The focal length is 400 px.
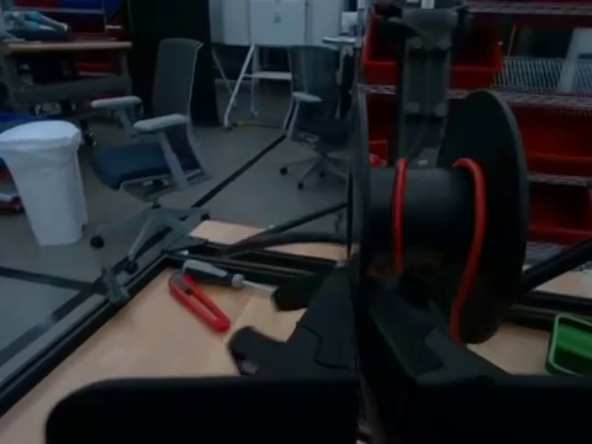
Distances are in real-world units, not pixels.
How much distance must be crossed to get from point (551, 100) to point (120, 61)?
349.5 cm

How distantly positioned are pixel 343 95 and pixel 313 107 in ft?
1.041

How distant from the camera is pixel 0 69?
116.16 inches

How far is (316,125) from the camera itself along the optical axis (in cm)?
310.3

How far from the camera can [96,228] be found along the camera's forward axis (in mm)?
2543

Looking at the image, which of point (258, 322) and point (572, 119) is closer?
point (258, 322)

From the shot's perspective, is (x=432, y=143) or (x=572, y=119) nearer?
(x=432, y=143)

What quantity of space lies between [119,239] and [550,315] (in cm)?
235.3

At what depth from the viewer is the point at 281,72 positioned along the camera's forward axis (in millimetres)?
5160

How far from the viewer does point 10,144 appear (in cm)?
212.9

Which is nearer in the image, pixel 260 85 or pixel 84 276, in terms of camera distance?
pixel 84 276

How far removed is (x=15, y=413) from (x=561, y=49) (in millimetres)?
2672

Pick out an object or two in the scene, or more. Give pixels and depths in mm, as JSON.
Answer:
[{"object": "black spool", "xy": [466, 222], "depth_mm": 112}]

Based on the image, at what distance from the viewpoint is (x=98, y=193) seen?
304.7cm

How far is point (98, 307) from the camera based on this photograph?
0.559 metres

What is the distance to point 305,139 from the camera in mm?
3112

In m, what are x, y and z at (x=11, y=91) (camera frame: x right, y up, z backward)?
(-2.004, 0.919, -2.941)

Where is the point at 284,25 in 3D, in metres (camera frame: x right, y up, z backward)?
(-0.133, 2.332, -4.756)
